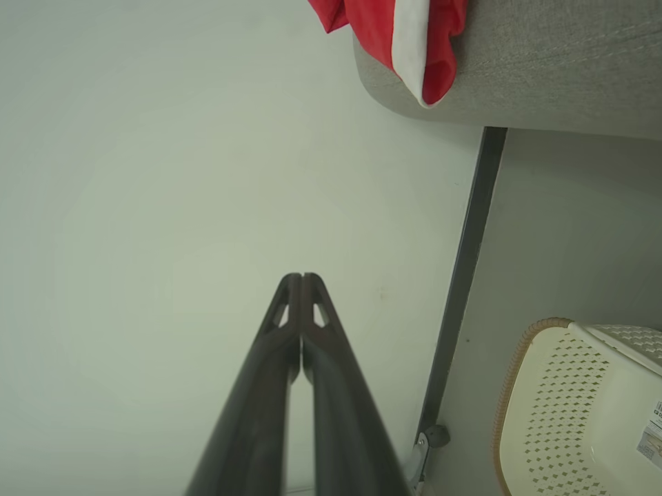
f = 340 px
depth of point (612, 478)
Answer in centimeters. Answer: about 45.8 cm
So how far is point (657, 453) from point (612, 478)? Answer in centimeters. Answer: about 8.9 cm
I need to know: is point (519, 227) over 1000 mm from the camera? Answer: no
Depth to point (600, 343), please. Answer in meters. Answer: about 0.343 m
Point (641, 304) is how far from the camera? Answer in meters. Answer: about 0.441 m
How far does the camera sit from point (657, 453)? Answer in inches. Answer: about 15.9 in
